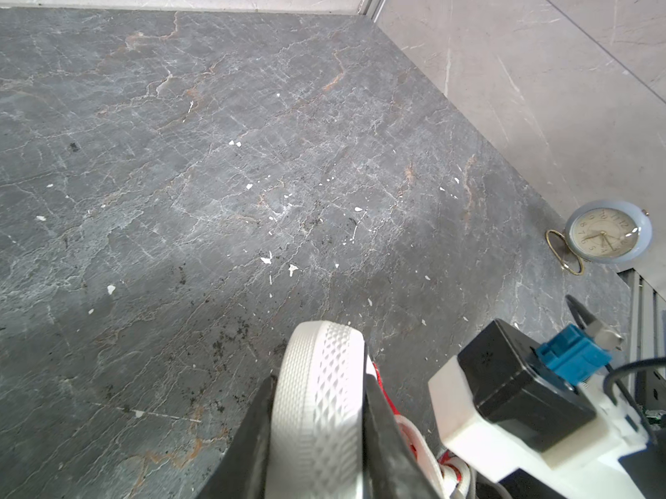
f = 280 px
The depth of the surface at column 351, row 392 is 3 in.
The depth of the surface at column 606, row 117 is 19 in.
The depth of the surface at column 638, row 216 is 15 in.
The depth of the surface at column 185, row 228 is 9 in.
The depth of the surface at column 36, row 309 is 6 in.
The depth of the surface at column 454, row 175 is 17 in.
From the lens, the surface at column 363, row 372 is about 3 in away.
